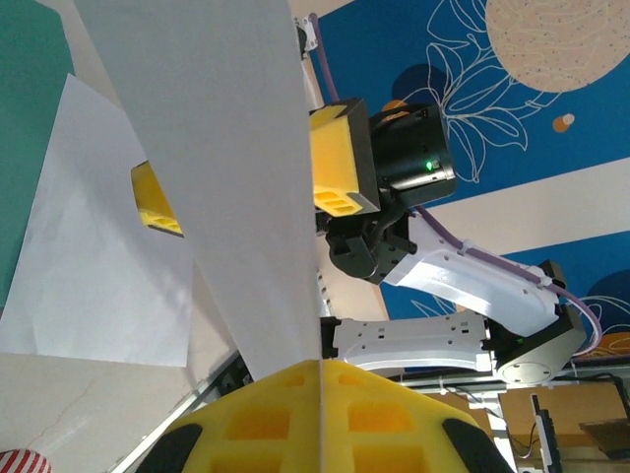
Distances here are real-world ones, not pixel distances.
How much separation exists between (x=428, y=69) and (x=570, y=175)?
315mm

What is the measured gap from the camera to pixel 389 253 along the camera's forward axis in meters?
0.354

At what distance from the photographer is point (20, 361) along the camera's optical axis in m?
0.322

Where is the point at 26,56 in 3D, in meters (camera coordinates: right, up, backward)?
(-0.291, 0.180, -0.386)

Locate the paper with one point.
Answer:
[247, 148]

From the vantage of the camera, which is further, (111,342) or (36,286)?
(111,342)

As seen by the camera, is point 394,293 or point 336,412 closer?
point 336,412

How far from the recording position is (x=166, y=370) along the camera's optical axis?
45.3cm

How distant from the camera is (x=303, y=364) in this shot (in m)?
0.088

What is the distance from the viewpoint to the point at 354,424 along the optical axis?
69 mm

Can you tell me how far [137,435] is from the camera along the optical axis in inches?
15.78

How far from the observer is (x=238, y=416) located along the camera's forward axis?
2.73 inches

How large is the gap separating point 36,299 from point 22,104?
0.189 m

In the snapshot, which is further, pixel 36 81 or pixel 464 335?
pixel 464 335

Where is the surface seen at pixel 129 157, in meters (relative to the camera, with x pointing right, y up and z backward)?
(-0.229, 0.097, -0.474)

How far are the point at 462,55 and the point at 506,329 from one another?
505 millimetres

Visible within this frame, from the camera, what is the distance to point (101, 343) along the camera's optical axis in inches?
15.30

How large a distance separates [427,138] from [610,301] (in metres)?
0.648
